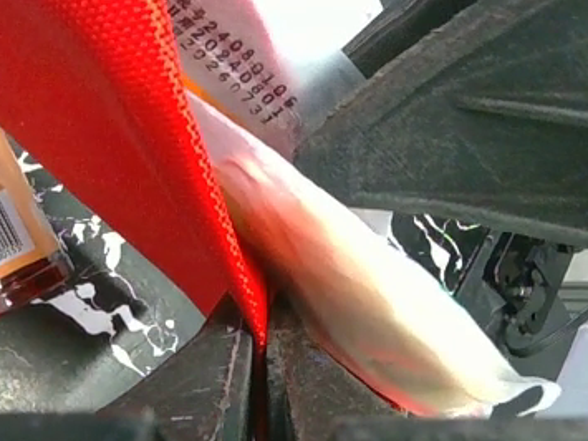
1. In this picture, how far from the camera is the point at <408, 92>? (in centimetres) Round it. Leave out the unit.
12
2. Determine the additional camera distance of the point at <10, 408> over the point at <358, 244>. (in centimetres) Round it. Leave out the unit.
14
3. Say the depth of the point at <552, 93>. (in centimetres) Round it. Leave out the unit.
11
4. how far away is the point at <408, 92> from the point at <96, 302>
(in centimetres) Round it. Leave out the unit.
20
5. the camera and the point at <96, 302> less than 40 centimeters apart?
Yep
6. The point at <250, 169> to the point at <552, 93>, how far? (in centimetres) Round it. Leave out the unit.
5
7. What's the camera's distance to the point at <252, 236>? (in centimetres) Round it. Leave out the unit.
11
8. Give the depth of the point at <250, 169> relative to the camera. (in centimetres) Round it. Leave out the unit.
11
